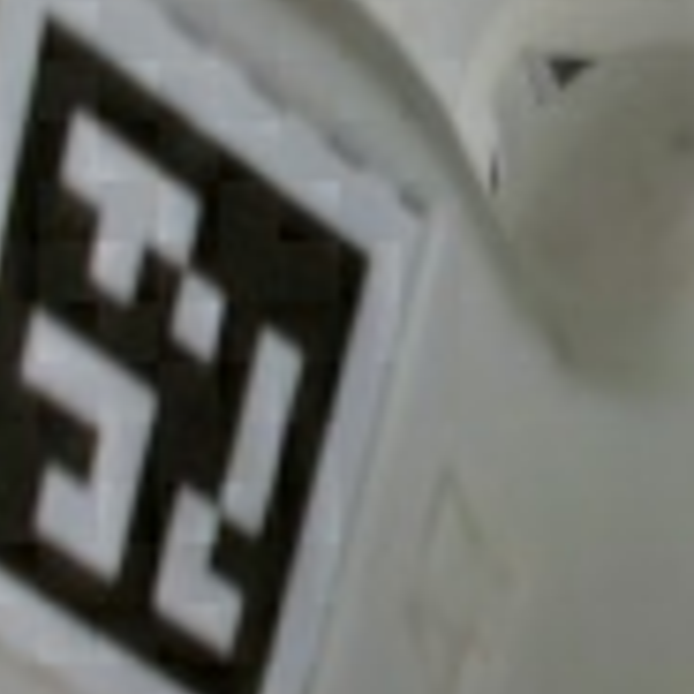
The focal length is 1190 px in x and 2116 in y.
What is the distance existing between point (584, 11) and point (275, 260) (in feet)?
0.363

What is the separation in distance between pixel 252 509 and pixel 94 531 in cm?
1.0

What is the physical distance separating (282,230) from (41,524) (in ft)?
0.062

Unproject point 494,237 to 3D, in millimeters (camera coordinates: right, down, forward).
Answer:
(10, -4, 77)

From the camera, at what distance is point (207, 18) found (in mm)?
73

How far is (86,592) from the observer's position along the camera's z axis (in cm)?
7.9

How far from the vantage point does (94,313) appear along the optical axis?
76 mm

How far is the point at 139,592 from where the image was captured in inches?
3.10

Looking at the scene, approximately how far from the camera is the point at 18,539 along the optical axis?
7.9 centimetres

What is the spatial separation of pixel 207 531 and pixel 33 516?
0.011 m

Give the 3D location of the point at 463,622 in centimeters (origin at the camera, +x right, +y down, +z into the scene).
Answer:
(0.8, 1.0, 7.8)

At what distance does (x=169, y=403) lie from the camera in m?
0.077

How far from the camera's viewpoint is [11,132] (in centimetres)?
7.4

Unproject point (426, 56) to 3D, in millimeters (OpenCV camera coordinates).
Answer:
(12, -24, 178)

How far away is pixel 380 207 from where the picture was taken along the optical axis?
0.074m

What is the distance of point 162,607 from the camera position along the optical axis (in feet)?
0.259

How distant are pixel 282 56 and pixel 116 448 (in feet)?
0.058
